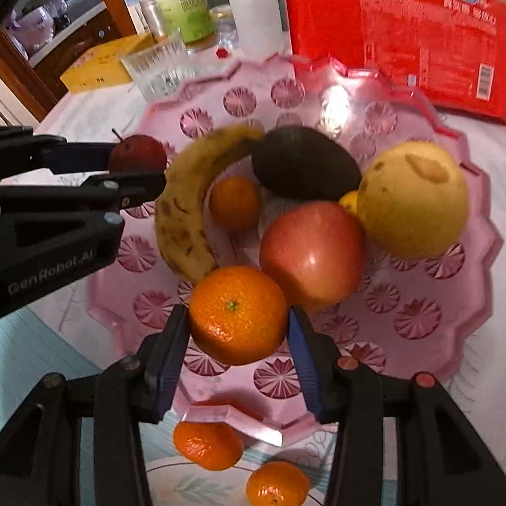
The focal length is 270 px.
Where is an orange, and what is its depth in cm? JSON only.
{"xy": [237, 306], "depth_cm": 10.4}
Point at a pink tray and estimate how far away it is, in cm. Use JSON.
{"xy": [410, 314], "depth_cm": 12.9}
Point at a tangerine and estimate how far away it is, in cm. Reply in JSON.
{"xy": [213, 444], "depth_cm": 12.2}
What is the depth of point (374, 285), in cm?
16.1
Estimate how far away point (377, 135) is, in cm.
18.9
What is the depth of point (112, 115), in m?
0.328
